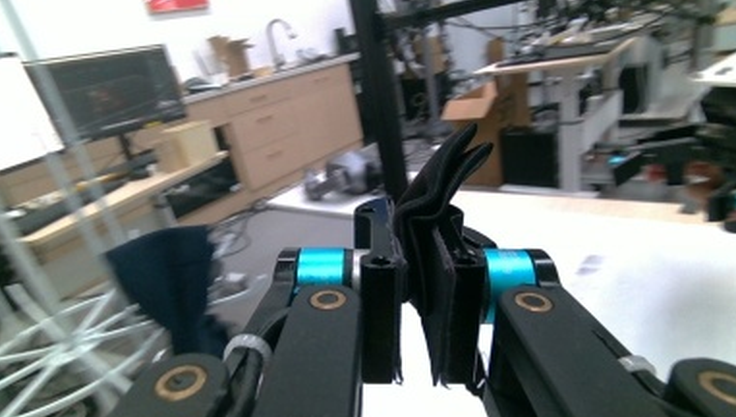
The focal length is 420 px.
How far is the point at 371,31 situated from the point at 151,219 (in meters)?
1.29

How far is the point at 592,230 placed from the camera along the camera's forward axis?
616 mm

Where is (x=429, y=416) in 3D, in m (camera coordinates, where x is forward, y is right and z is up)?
(0.376, 0.056, -0.188)

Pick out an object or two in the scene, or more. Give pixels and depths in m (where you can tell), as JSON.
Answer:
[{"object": "dark cloth", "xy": [163, 277]}, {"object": "folded black fabric", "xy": [437, 244], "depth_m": 0.094}]

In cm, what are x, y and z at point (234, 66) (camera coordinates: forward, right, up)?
(325.3, -103.5, 110.1)

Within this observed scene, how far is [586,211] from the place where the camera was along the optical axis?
26.52 inches

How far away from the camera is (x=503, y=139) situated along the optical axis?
237.0cm

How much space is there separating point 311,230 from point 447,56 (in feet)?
7.79

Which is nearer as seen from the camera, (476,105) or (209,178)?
(476,105)

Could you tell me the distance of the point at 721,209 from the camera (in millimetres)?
393

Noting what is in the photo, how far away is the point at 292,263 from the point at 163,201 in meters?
2.05

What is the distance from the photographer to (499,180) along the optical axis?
2.48 m

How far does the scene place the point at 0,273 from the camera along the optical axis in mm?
2019

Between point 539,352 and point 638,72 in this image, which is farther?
point 638,72

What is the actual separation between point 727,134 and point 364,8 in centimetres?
129.0

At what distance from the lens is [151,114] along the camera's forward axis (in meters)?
1.83

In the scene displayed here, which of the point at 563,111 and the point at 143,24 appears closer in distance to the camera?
the point at 563,111

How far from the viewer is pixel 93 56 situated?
1.64 meters
